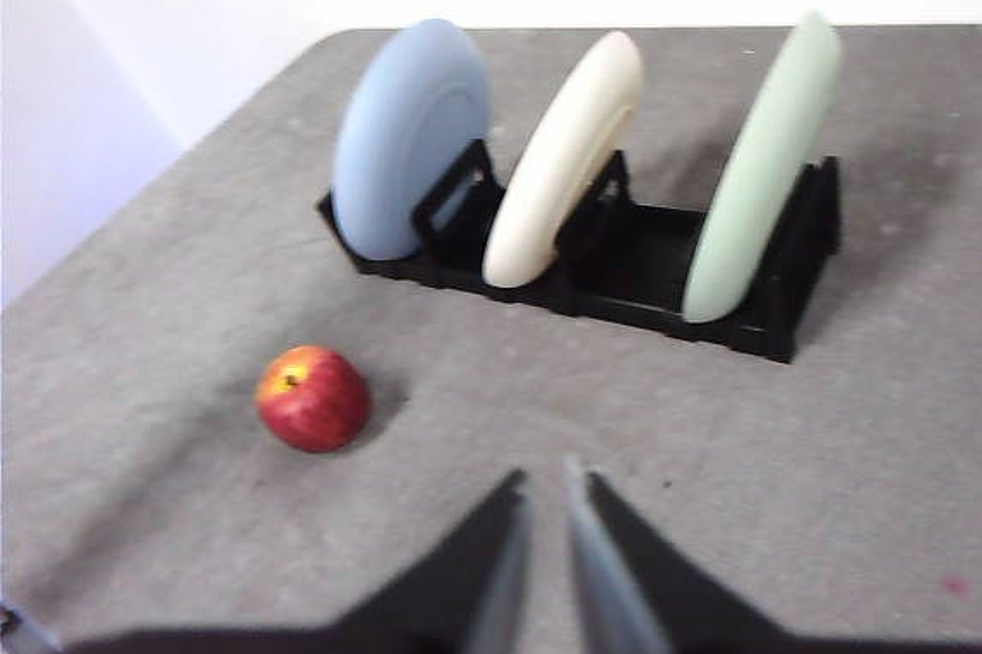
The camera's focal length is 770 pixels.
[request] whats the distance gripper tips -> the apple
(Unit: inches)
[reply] 16.6
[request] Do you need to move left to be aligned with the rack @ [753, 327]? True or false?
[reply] false
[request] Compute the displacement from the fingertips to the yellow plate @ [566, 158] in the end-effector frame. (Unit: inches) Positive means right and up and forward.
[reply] [+0.1, +0.1, +14.4]
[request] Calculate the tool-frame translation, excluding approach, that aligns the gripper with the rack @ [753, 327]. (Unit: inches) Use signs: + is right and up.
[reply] [+4.9, -4.0]
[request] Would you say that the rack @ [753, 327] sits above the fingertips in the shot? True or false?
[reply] true
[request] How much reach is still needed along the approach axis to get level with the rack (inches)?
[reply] 13.7
